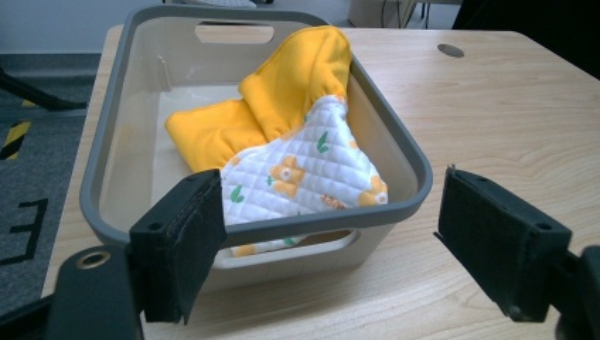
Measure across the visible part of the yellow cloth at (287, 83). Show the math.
True size ≈ 16.5 cm
Edge pixels: (180, 150), (348, 47)
Apparent size = √((348 − 180)² + (150 − 47)²) = 197 px
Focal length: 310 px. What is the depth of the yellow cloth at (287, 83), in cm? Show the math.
Distance = focal length × true size ÷ apparent size = 310 × 16.5 ÷ 197 = 26.0 cm
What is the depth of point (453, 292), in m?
0.234
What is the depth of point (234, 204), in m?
0.230
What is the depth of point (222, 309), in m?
0.205
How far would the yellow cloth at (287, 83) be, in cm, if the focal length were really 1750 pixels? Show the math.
Distance = focal length × true size ÷ apparent size = 1750 × 16.5 ÷ 197 = 146.6 cm
